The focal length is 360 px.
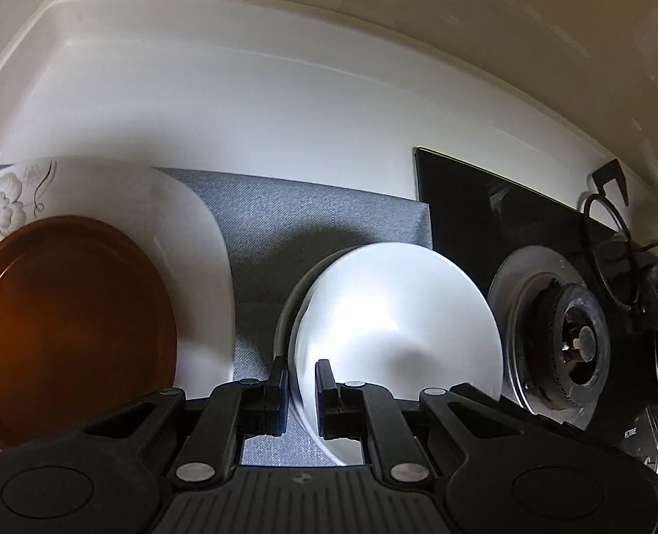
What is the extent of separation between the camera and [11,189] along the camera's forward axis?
154mm

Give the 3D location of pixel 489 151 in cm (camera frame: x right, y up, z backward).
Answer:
(17.0, 12.1, -34.6)

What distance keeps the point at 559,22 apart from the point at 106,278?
0.417 m

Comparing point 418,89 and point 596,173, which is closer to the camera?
point 418,89

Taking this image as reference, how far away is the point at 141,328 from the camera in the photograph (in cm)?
17.8

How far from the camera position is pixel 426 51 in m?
0.290

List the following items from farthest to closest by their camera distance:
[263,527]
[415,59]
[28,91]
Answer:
1. [415,59]
2. [28,91]
3. [263,527]

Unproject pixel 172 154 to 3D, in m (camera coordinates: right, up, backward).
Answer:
(-0.108, 0.079, -0.231)

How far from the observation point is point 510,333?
27.7cm

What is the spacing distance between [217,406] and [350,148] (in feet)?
0.787

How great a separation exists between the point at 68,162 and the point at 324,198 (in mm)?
171

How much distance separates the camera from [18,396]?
0.461 feet

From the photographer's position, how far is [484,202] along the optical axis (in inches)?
12.43

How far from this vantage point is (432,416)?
0.284 feet

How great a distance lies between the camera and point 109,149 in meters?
0.216

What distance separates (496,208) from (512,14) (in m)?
0.189

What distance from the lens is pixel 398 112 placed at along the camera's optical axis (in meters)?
0.315

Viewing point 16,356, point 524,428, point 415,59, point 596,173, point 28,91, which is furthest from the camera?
point 596,173

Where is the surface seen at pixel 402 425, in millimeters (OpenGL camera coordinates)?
(18, -37, -79)

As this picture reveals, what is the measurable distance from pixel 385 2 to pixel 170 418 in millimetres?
326

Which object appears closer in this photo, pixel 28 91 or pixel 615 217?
pixel 28 91

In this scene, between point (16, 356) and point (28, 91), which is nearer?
point (16, 356)

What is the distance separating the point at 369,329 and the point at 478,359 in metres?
0.064
